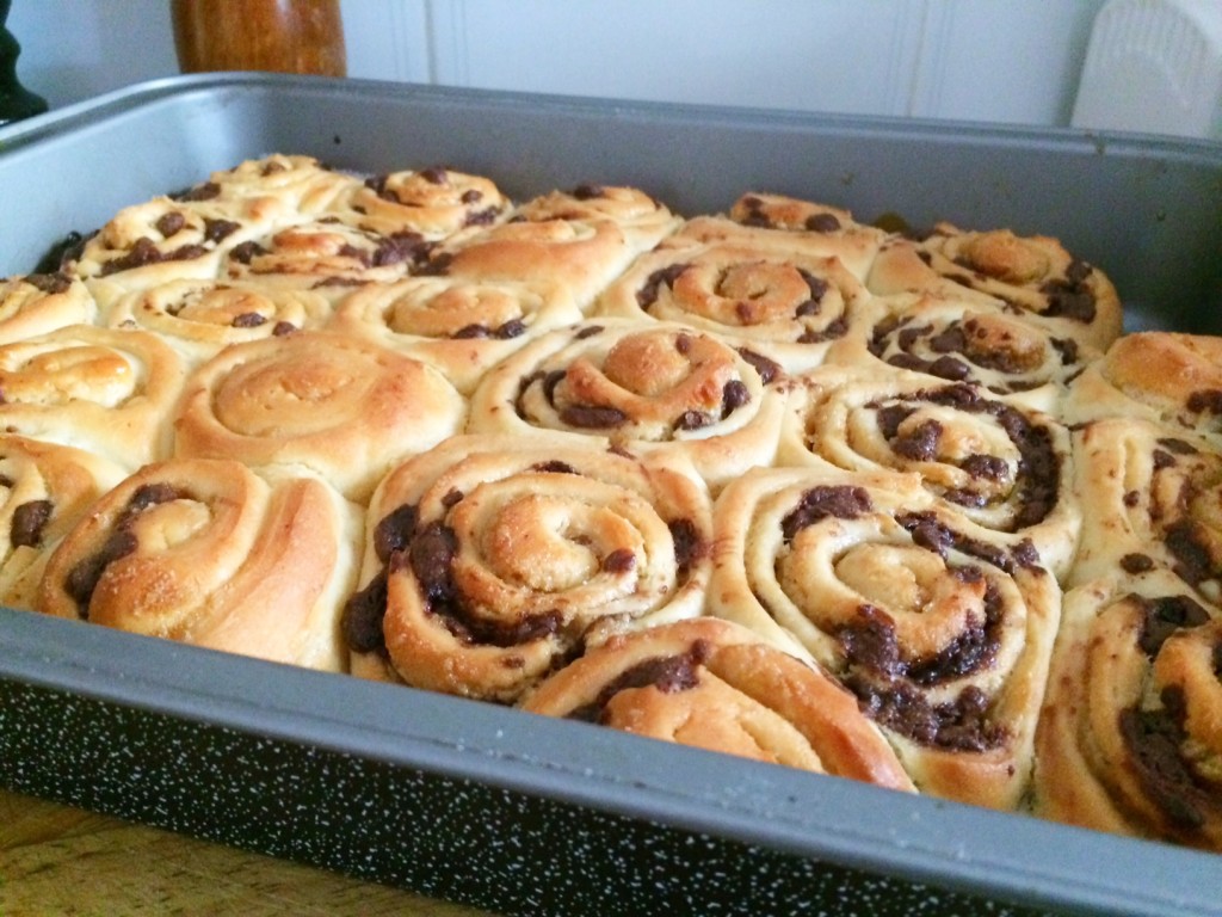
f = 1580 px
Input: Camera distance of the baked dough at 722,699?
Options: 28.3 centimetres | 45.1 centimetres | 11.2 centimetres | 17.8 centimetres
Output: 28.3 centimetres
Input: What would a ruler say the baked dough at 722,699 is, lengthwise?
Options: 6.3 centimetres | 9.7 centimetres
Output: 6.3 centimetres
